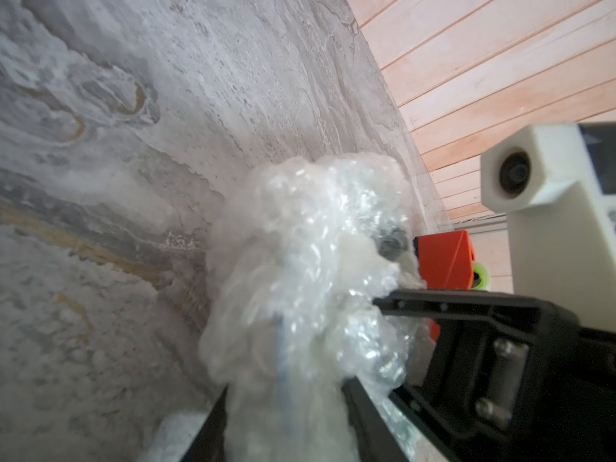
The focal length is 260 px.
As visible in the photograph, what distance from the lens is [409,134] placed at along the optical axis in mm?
474

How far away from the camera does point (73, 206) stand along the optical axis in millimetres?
76

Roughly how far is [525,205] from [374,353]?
8.3 centimetres

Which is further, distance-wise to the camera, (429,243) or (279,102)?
(429,243)

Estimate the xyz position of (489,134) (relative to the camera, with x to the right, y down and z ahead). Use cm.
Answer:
(32.6, -16.1, 48.7)

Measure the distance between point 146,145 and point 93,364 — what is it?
72 millimetres

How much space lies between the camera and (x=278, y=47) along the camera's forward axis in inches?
7.12

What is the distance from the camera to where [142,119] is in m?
0.098

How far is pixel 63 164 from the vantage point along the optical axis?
0.076 m

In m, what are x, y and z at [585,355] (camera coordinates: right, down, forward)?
(0.091, 0.038, 0.089)

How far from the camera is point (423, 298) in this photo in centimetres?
10.6

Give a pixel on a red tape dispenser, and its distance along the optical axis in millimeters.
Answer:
(444,260), 339 millimeters

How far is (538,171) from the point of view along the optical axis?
0.101 metres

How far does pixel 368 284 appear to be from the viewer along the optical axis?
101mm

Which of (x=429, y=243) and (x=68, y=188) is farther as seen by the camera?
(x=429, y=243)

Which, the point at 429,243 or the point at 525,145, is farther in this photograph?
the point at 429,243

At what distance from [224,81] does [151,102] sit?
0.046 metres

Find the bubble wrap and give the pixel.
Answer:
(308, 256)

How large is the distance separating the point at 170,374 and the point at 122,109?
0.303ft
